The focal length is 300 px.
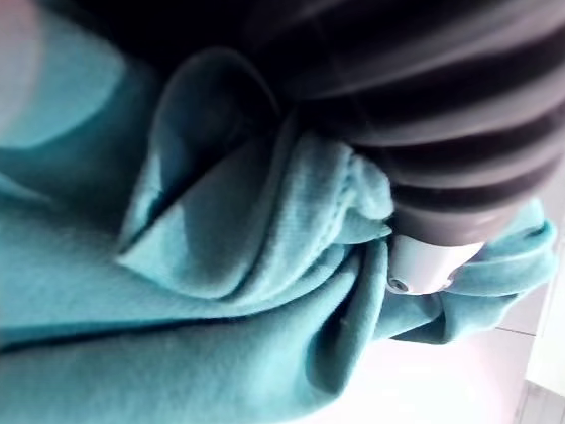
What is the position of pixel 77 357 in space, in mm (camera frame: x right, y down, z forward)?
(-45, 32, 65)

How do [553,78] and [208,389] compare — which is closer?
[553,78]

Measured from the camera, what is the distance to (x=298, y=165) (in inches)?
2.85

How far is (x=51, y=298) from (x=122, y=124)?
0.062m

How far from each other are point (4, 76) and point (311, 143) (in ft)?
0.286

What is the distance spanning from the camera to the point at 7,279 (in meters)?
0.092

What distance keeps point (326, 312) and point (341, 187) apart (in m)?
0.034

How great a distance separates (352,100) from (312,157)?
15 mm

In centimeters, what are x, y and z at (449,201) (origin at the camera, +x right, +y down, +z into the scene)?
(4.1, -0.3, 7.6)

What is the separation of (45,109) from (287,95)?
0.073 meters

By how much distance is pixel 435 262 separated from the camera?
0.328 feet

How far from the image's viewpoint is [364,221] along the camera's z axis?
0.087 m

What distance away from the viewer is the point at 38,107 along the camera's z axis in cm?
9.2

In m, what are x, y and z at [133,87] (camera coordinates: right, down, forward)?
(-0.038, -0.031, 0.079)

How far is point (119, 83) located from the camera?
0.261 ft

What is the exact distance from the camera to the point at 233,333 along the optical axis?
0.072 meters

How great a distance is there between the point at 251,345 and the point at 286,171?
0.145ft

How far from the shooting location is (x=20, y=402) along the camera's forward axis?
87 millimetres

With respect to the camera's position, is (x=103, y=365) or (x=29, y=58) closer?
(x=103, y=365)

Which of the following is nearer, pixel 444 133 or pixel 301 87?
pixel 444 133

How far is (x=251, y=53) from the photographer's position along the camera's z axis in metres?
0.100
